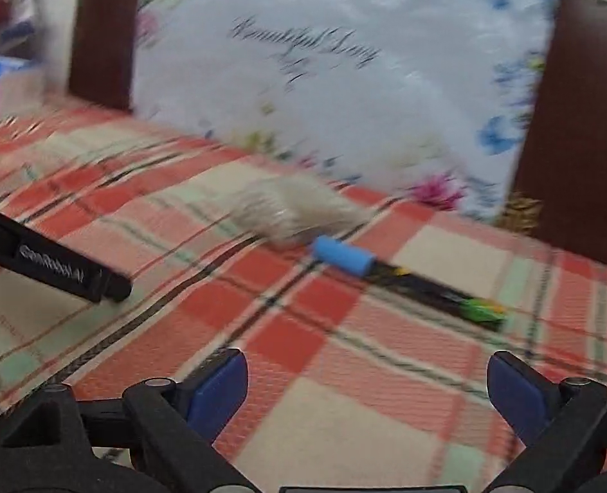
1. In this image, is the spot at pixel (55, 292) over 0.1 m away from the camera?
yes
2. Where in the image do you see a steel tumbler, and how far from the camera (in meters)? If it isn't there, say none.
none
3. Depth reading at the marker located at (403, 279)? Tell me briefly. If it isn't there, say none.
It's roughly 0.304 m from the lens.
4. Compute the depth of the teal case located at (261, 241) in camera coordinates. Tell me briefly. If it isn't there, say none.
none
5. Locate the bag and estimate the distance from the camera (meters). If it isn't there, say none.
(300, 209), 0.324 m
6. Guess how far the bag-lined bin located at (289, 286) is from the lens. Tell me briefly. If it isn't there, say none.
none
